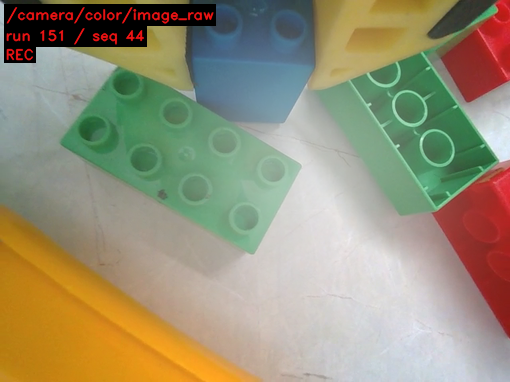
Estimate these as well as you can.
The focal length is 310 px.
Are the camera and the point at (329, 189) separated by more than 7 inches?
No.

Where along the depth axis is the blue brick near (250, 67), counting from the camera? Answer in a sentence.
I'd estimate 3.0 inches.

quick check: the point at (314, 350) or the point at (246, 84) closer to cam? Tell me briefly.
Going with the point at (246, 84).

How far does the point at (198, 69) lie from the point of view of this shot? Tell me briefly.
Somewhere near 3.1 inches.

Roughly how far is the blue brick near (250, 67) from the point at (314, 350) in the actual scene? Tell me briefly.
About 3.6 inches.

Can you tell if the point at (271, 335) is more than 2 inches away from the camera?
Yes.

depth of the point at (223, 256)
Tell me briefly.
Maybe 4.2 inches.

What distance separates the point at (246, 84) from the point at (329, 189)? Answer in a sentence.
I get 2.1 inches.

